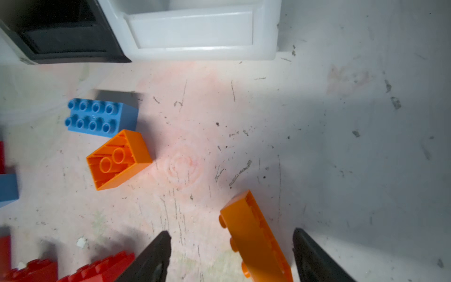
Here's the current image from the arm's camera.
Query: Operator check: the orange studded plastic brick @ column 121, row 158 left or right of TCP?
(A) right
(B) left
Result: B
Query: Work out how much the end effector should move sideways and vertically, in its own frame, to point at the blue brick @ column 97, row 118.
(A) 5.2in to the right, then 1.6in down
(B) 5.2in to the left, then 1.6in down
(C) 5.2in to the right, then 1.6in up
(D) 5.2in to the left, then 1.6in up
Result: D
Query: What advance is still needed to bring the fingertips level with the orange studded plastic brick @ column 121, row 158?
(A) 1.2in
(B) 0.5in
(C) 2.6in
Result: C
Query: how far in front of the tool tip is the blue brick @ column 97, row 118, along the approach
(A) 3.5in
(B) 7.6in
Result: A
